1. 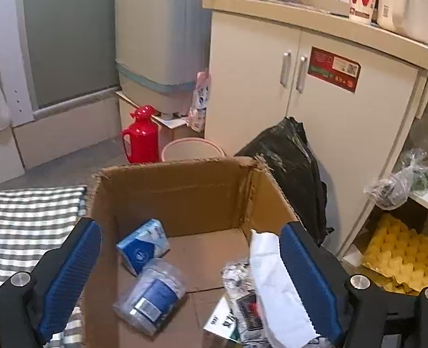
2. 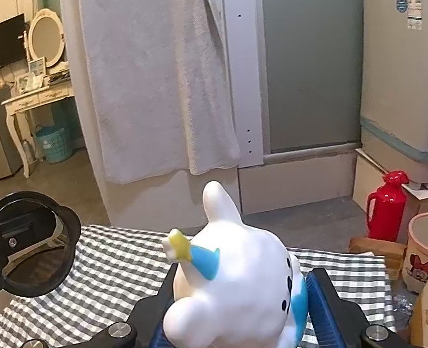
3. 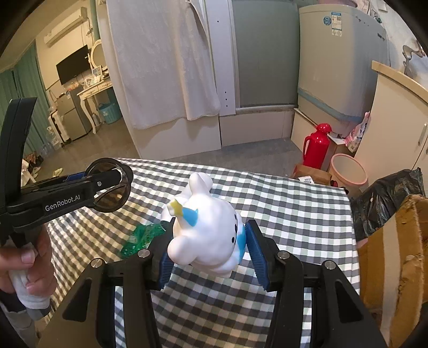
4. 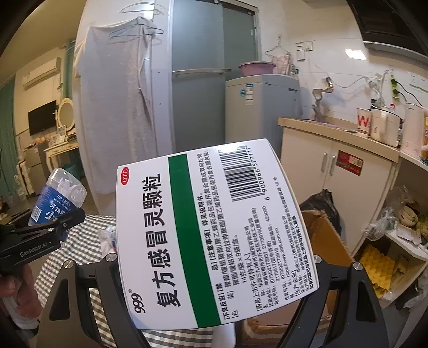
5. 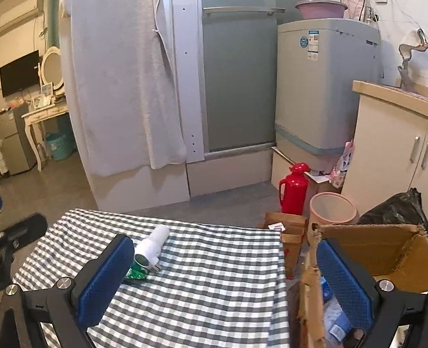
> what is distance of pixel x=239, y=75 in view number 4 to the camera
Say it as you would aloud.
One thousand two hundred eighty-four millimetres.
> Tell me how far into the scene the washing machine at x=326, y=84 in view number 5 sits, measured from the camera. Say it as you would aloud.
Eight hundred fifteen millimetres.
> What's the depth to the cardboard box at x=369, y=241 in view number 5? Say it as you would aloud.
Two hundred ninety-eight millimetres.
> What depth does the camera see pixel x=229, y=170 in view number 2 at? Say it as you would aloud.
One thousand three hundred eighteen millimetres.
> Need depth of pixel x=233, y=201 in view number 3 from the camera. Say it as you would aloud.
Two hundred thirty-eight millimetres.
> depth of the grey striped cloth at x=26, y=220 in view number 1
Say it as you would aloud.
Three hundred seventy-seven millimetres.
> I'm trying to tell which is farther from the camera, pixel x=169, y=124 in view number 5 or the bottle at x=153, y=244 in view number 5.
Pixel x=169, y=124 in view number 5.
